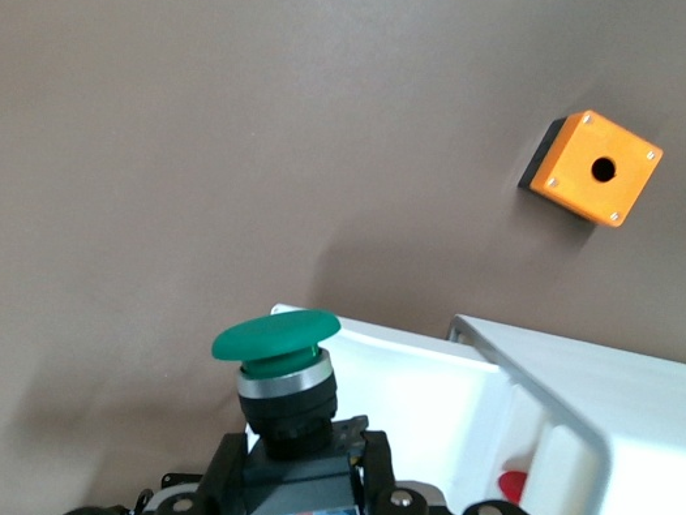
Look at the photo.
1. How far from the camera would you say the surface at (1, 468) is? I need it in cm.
51.8 cm
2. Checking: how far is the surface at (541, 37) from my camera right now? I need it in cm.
47.1 cm
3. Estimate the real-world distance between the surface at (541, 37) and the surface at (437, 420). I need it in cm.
36.5 cm
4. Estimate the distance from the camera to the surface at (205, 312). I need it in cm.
50.0 cm
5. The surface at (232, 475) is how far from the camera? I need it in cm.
13.3 cm
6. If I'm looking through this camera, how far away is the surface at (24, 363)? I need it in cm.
50.1 cm
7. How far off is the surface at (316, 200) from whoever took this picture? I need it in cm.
48.7 cm
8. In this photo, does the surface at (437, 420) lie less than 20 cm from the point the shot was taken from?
No
